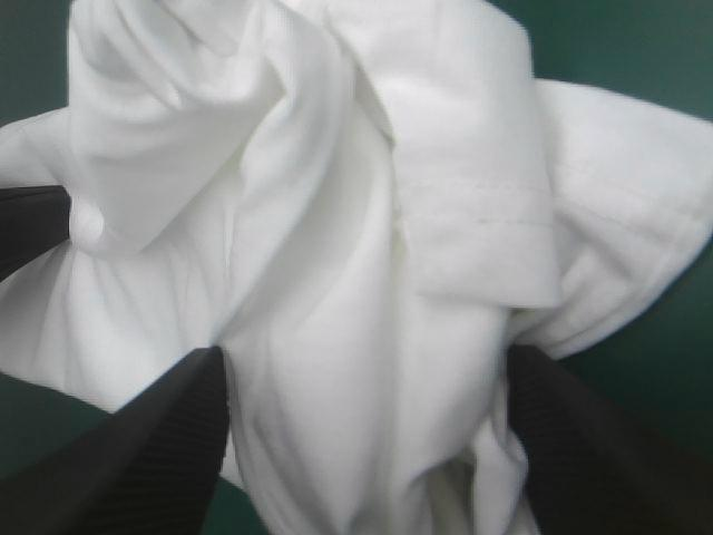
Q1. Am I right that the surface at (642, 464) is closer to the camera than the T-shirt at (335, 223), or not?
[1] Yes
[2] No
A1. 1

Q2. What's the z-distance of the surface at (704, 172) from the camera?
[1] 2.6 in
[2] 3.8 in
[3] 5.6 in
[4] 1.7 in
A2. 2

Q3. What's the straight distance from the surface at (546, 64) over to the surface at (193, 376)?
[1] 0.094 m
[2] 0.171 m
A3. 1

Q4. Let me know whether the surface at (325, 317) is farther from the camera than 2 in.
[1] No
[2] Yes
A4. 2

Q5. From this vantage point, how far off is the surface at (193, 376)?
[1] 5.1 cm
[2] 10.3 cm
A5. 2

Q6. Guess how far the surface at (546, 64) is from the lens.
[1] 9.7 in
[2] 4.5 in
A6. 2

